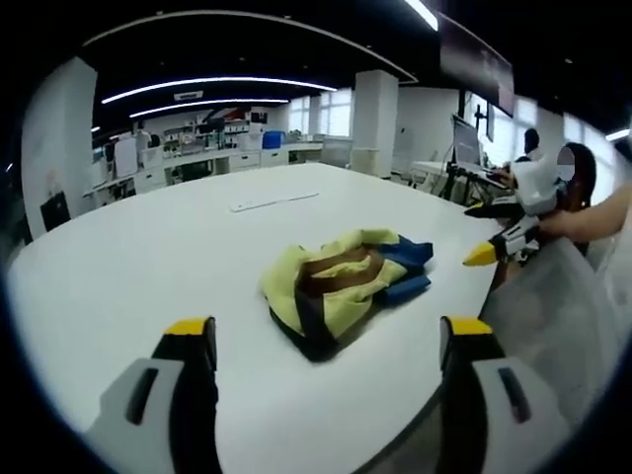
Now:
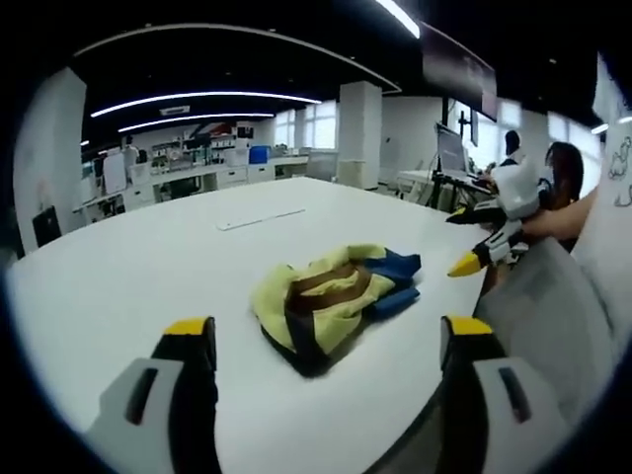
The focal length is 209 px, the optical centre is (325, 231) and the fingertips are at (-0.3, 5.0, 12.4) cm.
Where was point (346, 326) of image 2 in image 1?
[357, 310]
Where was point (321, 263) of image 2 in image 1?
[333, 245]
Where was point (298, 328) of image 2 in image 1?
[307, 310]
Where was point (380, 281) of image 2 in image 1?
[392, 267]
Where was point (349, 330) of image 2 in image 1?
[359, 314]
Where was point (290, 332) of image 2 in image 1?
[299, 315]
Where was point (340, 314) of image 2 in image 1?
[351, 298]
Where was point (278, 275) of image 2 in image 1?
[290, 256]
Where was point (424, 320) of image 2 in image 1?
[435, 308]
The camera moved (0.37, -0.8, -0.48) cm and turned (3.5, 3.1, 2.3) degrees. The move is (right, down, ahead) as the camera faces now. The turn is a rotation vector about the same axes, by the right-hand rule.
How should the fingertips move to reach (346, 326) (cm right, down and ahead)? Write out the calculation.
In image 1: (357, 310)
Lens distortion: small
Corrected for the turn = (357, 310) rotated by (-3.5, -3.1, -2.3) degrees = (350, 323)
Shift in x = 350 − 346 = 4 px, too small to triangulate
Estimated depth ≈ 22.3 cm
Right of the camera ≈ 2.4 cm
Down from the camera ≈ 10.9 cm
From the fingertips = (right, down, depth) − fingertips = (2.4, 10.9, 22.3) − (-0.3, 5.0, 12.4) = (2.7, 5.9, 9.9) cm
Between the fingers? no
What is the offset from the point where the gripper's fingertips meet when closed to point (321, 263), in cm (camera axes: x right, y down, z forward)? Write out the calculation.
In image 1: (333, 245)
Lens distortion: small
Corrected for the turn = (333, 245) rotated by (-3.5, -3.1, -2.3) degrees = (323, 258)
Shift in y = 258 − 263 = -5 px, too small to triangulate
Estimated depth ≈ 30.1 cm
Right of the camera = (x − centre x) × depth ÷ focal length = (321 − 325) × 30.1 ÷ 209 = -0.6 cm
Down from the camera = (y − centre y) × depth ÷ focal length = (263 − 231) × 30.1 ÷ 209 = 4.6 cm
From the fingertips = (right, down, depth) − fingertips = (-0.6, 4.6, 30.1) − (-0.3, 5.0, 12.4) = (-0.3, -0.4, 17.7) cm
Between the fingers? no
